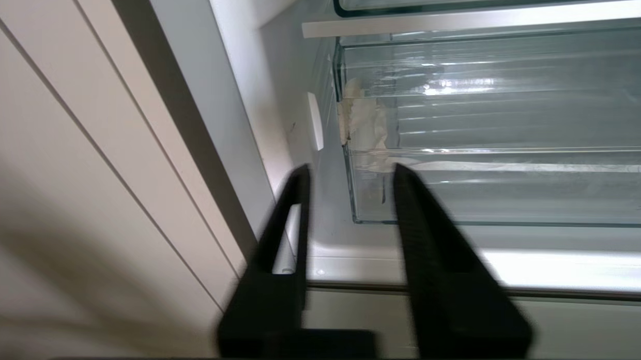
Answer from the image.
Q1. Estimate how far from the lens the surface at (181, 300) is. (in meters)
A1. About 0.419 m.

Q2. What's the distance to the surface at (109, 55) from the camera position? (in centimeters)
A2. 18.6 cm from the camera.

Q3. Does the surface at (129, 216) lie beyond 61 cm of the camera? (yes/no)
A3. No

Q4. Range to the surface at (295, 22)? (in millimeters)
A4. Close to 165 mm.

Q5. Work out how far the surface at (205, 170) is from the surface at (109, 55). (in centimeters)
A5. Looks like 9.7 cm.

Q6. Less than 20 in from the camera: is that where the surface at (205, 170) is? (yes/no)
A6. Yes

